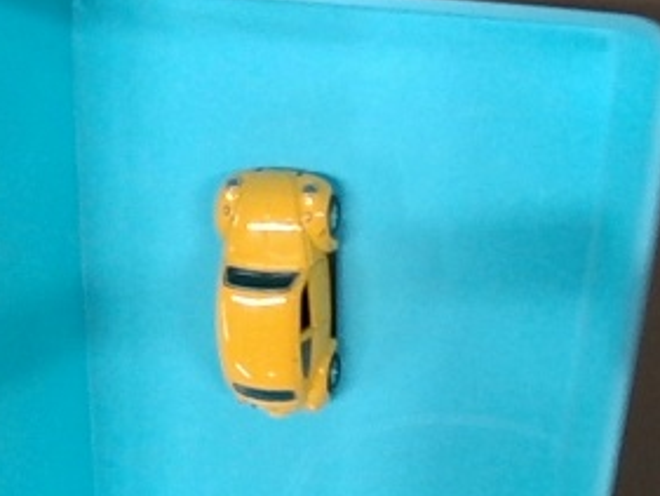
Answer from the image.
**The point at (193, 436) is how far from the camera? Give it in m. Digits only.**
0.439

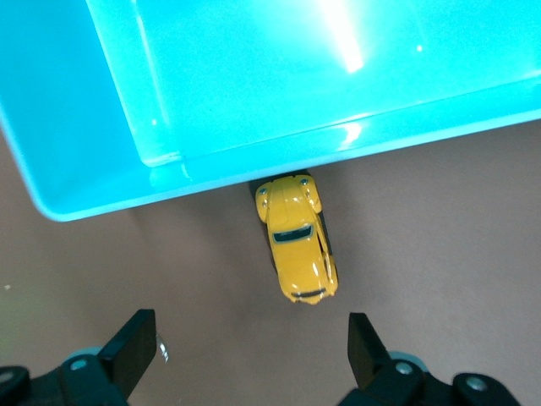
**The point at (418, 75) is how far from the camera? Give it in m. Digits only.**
0.224

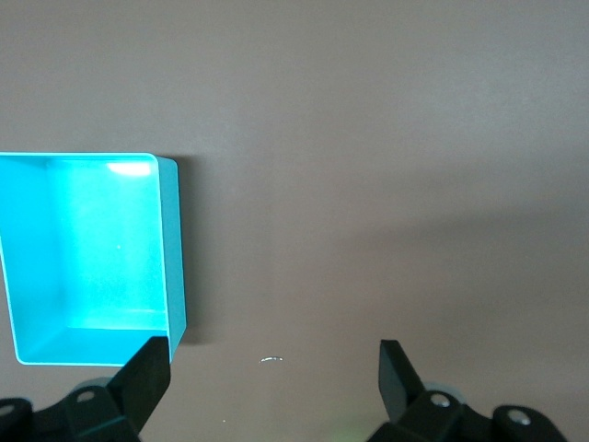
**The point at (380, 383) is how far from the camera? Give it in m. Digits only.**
0.145

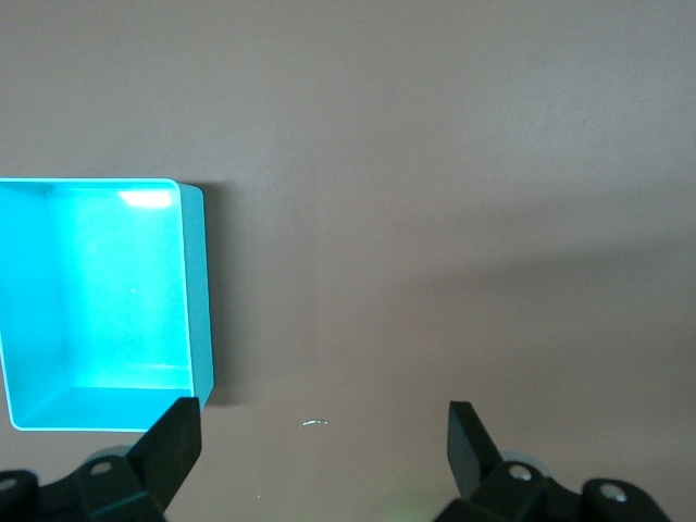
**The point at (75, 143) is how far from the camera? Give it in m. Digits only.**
0.567

